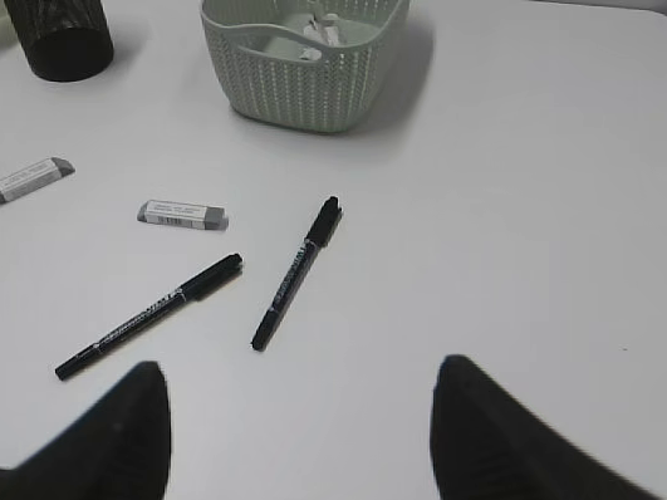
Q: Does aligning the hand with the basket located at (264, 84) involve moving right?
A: no
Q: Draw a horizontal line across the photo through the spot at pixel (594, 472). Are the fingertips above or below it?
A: above
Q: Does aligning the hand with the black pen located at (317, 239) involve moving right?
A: yes
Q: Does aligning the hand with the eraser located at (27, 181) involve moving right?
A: no
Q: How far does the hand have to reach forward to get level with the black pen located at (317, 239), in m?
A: 0.31
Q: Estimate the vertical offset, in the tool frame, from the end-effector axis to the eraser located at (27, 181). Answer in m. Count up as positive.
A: -0.05
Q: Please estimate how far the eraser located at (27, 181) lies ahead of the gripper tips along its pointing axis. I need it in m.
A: 0.36
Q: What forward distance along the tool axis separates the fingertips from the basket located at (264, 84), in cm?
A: 40
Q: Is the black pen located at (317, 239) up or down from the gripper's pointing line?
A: down
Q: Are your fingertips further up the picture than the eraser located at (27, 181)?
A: no
